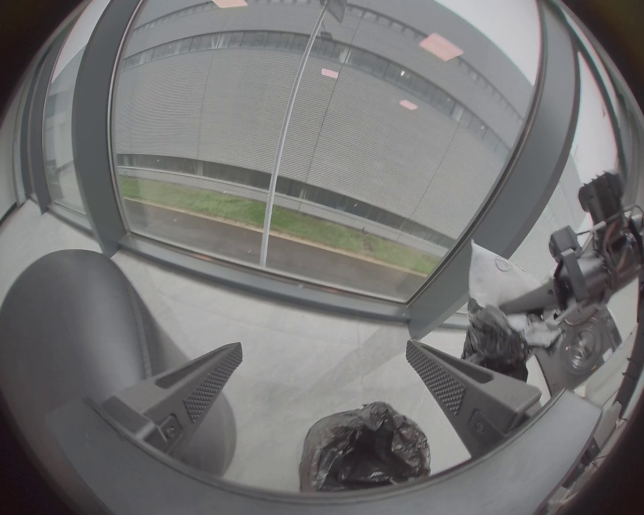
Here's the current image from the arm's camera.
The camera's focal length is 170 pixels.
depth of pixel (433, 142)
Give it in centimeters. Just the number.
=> 36.5
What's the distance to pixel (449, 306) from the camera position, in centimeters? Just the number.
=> 53.3
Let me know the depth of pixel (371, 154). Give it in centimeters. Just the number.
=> 40.3
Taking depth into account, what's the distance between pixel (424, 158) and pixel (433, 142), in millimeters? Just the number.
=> 52
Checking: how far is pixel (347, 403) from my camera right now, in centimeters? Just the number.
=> 43.0
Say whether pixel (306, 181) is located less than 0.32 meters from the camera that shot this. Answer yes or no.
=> no
